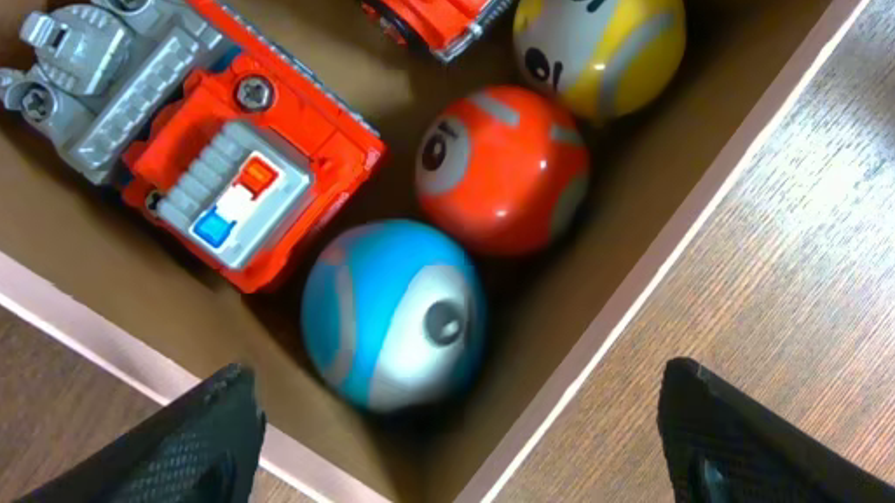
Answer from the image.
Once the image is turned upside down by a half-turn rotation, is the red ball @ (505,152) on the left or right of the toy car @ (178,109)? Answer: left
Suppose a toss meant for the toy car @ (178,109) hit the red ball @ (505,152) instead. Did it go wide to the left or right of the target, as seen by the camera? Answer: right
